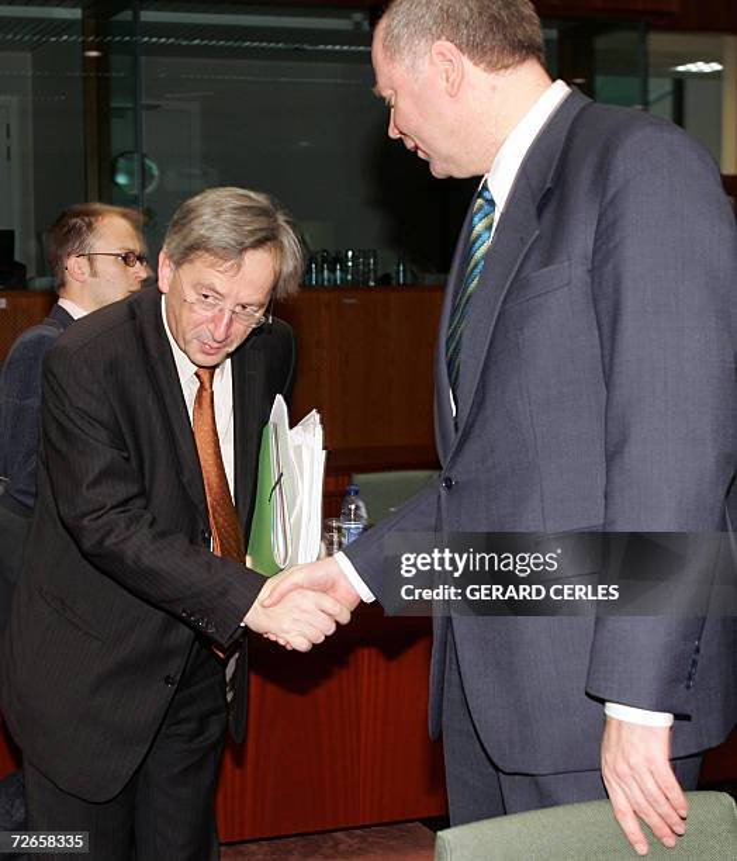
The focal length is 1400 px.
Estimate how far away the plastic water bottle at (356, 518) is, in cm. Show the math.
Opposite edges: (349, 484), (356, 537)
True size ≈ 15.7 cm
Size in pixels = √((356 - 349)² + (537 - 484)²) = 53 px
Depth = focal length · true size / size in pixels = 1400 · 15.7 / 53 = 414.7 cm
